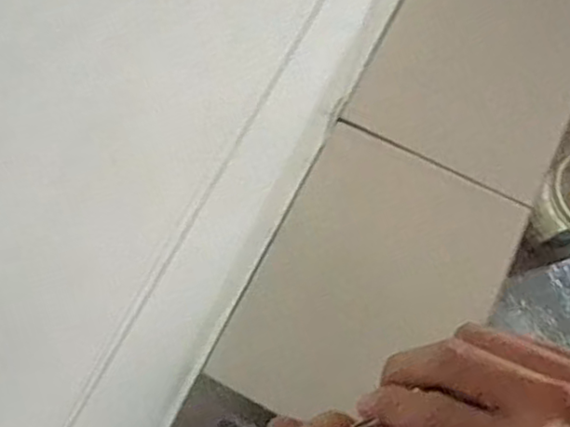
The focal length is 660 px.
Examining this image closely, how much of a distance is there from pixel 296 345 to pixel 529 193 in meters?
0.193

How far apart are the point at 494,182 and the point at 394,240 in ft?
0.295

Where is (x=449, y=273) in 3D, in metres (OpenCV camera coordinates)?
(0.108, 0.039, 0.445)

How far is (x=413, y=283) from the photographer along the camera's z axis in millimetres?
449

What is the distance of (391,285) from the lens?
45.2 centimetres

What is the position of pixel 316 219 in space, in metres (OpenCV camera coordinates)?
(0.022, 0.004, 0.465)

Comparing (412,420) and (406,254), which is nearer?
(412,420)

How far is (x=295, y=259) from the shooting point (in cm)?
46.1

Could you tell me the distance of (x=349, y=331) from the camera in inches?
17.60

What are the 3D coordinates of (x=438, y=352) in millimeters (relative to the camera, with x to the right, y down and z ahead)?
(68, 62, 302)

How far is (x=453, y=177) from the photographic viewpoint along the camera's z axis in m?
0.462

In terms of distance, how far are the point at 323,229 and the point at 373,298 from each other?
5.8cm

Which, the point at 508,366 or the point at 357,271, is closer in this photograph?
the point at 508,366

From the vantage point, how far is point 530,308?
55.62 inches

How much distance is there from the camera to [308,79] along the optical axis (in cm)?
48.3

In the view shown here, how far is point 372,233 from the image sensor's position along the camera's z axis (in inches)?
18.14

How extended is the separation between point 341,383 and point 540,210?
0.995 metres

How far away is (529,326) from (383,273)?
1041 millimetres

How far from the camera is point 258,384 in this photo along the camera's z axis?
1.413 feet

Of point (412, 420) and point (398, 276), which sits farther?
point (398, 276)
